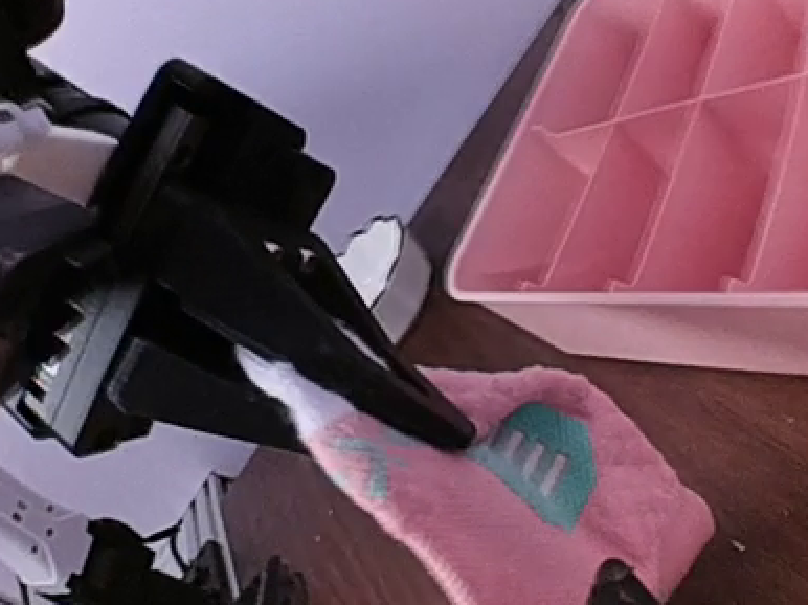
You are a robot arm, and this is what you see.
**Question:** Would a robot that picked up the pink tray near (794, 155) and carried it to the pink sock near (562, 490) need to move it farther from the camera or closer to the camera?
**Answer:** Closer.

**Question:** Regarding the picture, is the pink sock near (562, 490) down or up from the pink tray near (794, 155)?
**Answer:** Down.

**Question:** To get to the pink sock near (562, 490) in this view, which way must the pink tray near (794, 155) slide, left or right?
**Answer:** Left.

